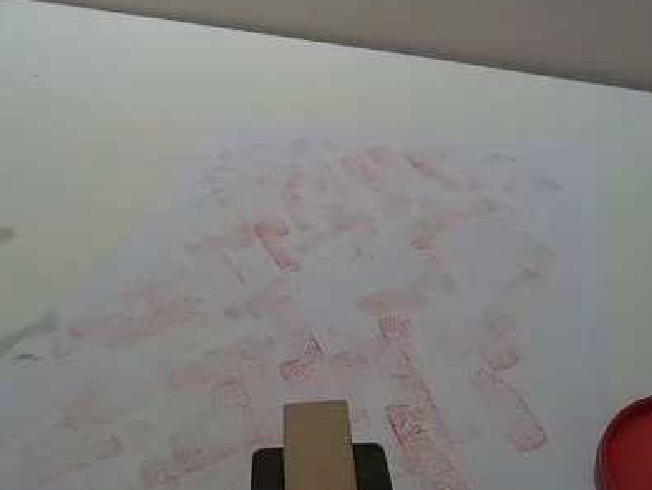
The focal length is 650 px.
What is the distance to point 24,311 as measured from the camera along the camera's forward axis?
0.835 feet

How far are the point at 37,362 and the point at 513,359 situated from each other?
171mm

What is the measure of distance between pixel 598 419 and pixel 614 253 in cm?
9.3

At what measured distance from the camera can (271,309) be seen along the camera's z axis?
251 millimetres

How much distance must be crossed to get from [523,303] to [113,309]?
0.160m

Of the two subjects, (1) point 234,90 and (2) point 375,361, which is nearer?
(2) point 375,361

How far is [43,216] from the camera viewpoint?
30.9 cm

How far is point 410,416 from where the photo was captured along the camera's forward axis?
0.208 meters

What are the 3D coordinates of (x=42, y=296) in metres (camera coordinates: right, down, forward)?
(-0.116, 0.021, 0.262)

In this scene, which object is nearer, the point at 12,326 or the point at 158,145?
the point at 12,326

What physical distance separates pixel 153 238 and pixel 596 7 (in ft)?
1.046

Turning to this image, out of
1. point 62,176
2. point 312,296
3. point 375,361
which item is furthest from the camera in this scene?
point 62,176

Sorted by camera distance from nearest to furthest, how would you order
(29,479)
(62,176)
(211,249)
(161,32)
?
(29,479) < (211,249) < (62,176) < (161,32)

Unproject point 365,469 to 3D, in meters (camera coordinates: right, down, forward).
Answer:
(0.009, 0.054, 0.152)

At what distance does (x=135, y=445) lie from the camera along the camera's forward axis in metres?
0.199

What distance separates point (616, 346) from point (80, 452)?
0.613 ft

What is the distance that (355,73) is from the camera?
0.445 m

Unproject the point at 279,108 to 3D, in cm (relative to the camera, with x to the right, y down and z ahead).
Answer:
(-2.8, -8.1, 39.9)

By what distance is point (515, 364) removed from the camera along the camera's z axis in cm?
22.6

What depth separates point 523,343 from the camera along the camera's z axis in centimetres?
23.5

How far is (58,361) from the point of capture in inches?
9.11

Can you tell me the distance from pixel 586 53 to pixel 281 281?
0.969 ft
